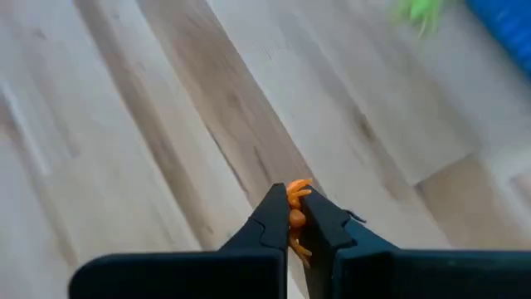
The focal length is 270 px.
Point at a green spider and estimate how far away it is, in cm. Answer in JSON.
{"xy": [417, 17], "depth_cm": 15.8}
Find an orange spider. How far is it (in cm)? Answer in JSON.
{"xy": [297, 218], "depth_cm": 8.7}
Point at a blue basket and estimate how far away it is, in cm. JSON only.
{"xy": [504, 15], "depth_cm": 13.4}
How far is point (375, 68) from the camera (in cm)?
16.1
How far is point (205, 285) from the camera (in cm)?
3.6
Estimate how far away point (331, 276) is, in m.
0.062
